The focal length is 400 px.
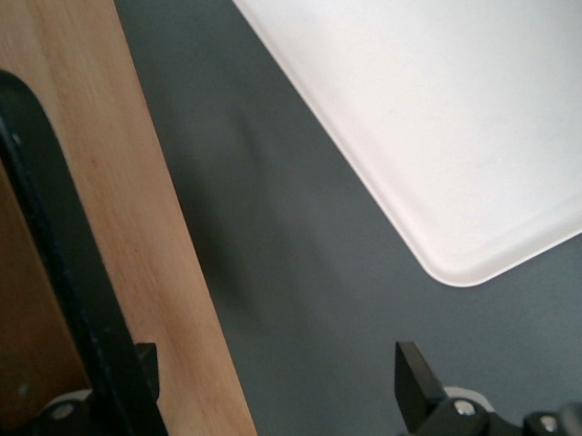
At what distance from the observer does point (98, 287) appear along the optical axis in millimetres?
95

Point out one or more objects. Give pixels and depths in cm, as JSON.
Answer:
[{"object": "handle", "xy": [51, 253], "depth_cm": 8.5}]

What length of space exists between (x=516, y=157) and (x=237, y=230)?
0.809 feet

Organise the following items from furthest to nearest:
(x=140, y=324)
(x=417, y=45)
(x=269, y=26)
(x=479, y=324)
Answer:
(x=479, y=324) > (x=269, y=26) > (x=417, y=45) > (x=140, y=324)

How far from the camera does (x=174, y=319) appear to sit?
0.570 feet

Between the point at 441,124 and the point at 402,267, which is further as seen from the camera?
the point at 402,267

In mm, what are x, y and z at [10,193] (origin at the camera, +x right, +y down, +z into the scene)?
(-79, -7, 114)

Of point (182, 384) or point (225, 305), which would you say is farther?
point (225, 305)

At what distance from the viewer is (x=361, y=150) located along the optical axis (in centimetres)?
33.2

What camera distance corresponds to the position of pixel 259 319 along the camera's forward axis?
411 mm

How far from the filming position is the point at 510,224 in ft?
1.037

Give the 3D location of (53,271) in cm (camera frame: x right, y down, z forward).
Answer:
(-5.0, 1.1, 8.6)

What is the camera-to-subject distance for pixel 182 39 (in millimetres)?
350

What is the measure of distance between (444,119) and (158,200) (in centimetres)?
22.8

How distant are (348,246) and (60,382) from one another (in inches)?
10.60

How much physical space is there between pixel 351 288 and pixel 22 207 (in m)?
0.317

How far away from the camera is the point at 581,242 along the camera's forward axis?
0.306 meters

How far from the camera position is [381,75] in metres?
0.312
